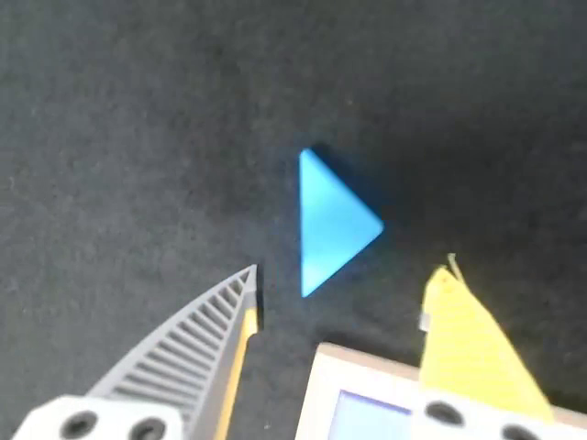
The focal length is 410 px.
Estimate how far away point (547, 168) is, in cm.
12.8
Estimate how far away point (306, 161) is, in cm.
13.6
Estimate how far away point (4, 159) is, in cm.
17.8
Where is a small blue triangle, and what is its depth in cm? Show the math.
Location: (339, 225)
Opposite edges: (301, 223), (382, 222)
Size in pixels = sqrt((382 - 301)^2 + (223 - 222)^2) = 81 px
True size: about 2.7 cm
Depth = focal length * true size / size in pixels = 410 * 2.7 / 81 = 13.7 cm
